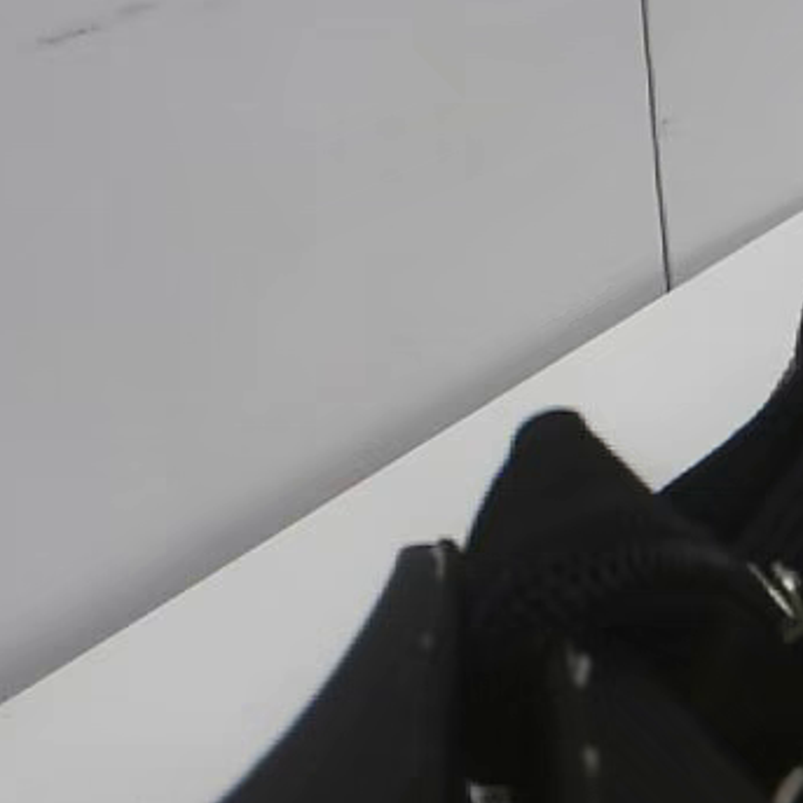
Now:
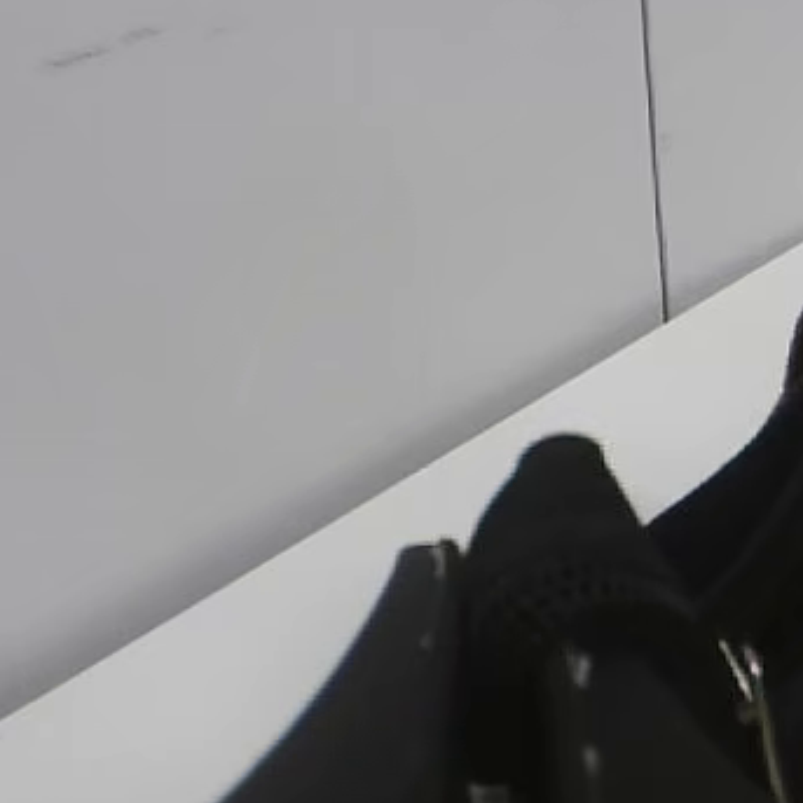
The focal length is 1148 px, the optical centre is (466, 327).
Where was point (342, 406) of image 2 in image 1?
[345, 379]
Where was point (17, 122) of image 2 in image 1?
[10, 97]
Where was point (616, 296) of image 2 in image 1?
[618, 265]
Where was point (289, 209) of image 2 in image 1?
[287, 182]
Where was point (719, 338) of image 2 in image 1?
[723, 306]
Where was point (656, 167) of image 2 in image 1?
[657, 134]
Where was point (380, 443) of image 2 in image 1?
[383, 416]
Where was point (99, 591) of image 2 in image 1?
[104, 567]
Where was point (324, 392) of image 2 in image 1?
[326, 365]
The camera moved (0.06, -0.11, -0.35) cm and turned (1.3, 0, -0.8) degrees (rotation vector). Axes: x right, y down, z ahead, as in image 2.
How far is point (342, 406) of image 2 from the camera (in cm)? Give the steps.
Match in image 1: (345, 379)
Lens distortion: small
Corrected for the turn = (345, 379) rotated by (-1.3, 0, 0.8) degrees = (344, 403)
Shift in y = 403 - 406 = -3 px, too small to triangulate
Depth ≈ 53.1 cm
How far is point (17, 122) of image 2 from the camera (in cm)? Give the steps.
Match in image 1: (10, 97)
Lens distortion: small
Corrected for the turn = (10, 97) rotated by (-1.3, 0, 0.8) degrees = (15, 118)
Shift in y = 118 - 122 = -4 px, too small to triangulate
Depth ≈ 39.9 cm
